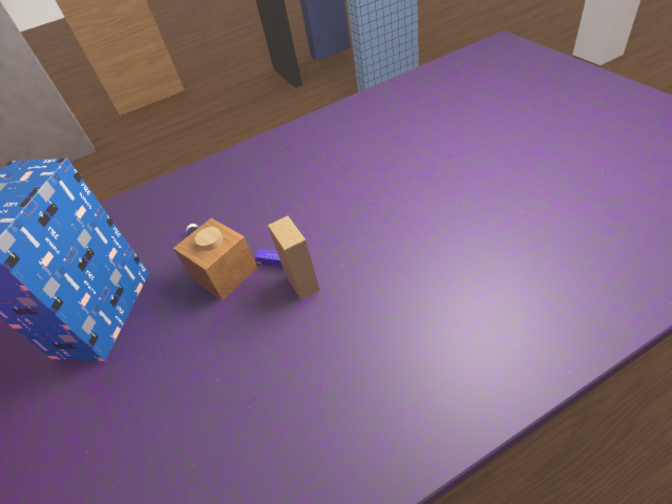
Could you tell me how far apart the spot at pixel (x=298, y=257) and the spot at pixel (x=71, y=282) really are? 256 mm.
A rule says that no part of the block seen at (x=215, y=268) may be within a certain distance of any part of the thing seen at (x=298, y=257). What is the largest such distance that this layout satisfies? 46 mm.
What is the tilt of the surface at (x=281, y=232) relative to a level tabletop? 1°.
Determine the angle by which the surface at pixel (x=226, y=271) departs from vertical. 0°.
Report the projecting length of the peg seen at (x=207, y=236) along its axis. 10 mm.
